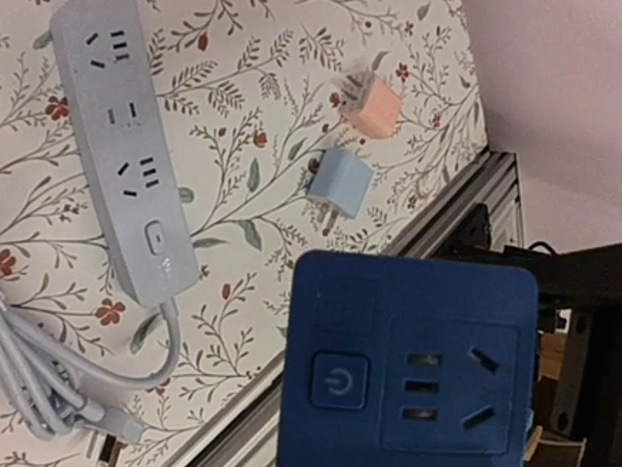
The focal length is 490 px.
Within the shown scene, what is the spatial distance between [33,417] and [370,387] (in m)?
0.197

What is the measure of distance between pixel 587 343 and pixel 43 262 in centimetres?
26.7

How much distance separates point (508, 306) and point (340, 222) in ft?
1.000

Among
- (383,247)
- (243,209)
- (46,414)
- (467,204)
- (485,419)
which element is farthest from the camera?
(467,204)

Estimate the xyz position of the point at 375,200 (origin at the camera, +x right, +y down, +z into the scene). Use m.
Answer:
(0.059, -0.030, 0.439)

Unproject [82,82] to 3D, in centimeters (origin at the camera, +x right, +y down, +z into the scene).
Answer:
(-11.4, -7.6, 21.7)

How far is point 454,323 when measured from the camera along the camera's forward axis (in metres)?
0.106

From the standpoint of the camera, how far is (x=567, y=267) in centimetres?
13.3

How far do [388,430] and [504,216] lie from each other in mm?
607

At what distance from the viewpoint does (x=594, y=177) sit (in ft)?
1.914

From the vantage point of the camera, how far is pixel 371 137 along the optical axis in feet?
1.342

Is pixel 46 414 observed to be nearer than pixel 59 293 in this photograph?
Yes

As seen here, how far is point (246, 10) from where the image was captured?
0.308 metres

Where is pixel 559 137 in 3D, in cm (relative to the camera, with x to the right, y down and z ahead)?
(32.9, -13.0, 58.2)

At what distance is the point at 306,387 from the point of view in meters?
0.105

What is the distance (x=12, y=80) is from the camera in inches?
8.41

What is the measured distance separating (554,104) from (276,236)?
0.424m

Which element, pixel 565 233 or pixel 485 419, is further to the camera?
pixel 565 233

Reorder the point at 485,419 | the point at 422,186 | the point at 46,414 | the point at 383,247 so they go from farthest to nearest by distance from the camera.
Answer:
the point at 422,186 → the point at 383,247 → the point at 46,414 → the point at 485,419

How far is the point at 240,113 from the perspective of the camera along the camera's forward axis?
32.1 cm

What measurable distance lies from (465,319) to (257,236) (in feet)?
0.832

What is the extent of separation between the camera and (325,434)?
4.04 inches
